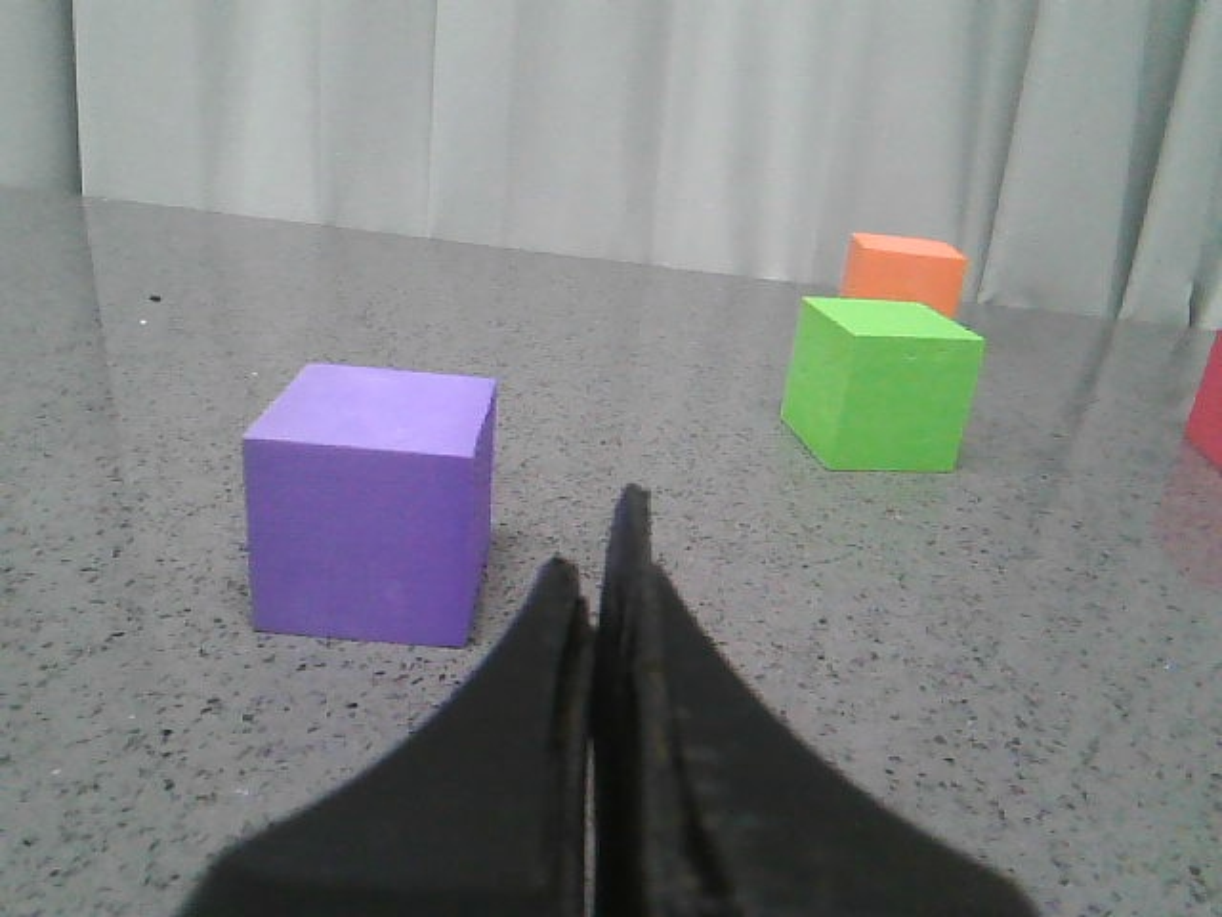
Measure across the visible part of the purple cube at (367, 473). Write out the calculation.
True size ≈ 8.0 cm
Endpoints: (355, 637), (375, 370)
Apparent size = √((375 − 355)² + (637 − 370)²) = 268 px
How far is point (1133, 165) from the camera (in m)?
0.697
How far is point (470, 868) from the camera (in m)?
0.057
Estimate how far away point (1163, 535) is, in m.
0.378
